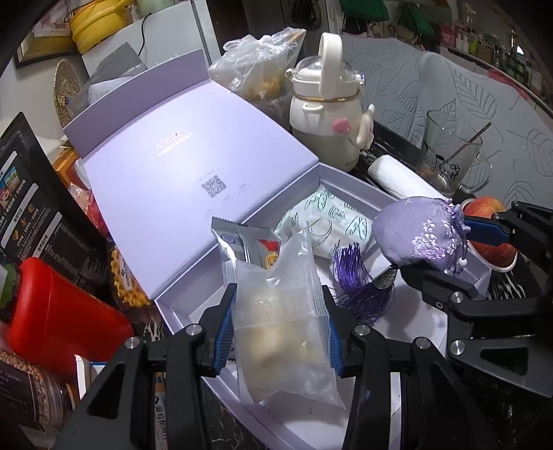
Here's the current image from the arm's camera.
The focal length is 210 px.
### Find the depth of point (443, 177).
It's 20.2 cm away.

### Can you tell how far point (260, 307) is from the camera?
Somewhere near 8.9 cm.

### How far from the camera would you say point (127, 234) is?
16.4 cm or so.

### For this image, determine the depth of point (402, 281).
Maybe 18.1 cm.

